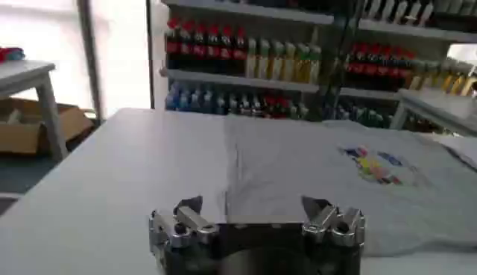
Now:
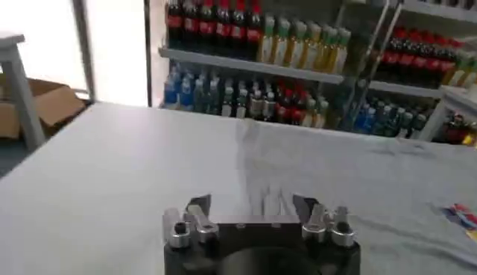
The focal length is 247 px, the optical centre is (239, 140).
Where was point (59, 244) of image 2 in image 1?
[117, 176]
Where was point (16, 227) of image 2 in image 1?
[91, 170]
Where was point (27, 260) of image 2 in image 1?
[102, 182]
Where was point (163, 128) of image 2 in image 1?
[169, 122]
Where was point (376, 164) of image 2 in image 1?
[318, 140]
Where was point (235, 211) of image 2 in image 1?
[216, 163]
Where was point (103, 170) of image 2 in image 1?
[133, 145]
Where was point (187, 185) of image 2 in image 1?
[187, 152]
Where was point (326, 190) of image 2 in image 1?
[278, 154]
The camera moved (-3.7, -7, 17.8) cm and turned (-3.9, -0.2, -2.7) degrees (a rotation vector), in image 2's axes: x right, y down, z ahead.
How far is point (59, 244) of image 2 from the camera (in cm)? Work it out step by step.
Match in image 1: (117, 176)
Lens distortion: small
Corrected for the turn = (117, 176) rotated by (3.9, 0.2, 2.7) degrees = (118, 153)
Disparity in y = 153 - 244 = -91 px
Pixels from centre = 153 - 140 = 13 px
Depth = (focal length * move down - pixels from centre * move ahead) / disparity = (247 * (-7) - 13 * 17.8) / (-91) = (-1729 - 231.4) / (-91) = -1960.4 / (-91) = 21.5 cm
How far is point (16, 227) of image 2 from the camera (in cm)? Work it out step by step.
Match in image 1: (91, 170)
Lens distortion: small
Corrected for the turn = (91, 170) rotated by (3.9, 0.2, 2.7) degrees = (92, 146)
Disparity in y = 146 - 227 = -81 px
Pixels from centre = 146 - 140 = 6 px
Depth = (focal length * move down - pixels from centre * move ahead) / disparity = (247 * (-7) - 6 * 17.8) / (-81) = (-1729 - 106.8) / (-81) = -1835.8 / (-81) = 22.7 cm
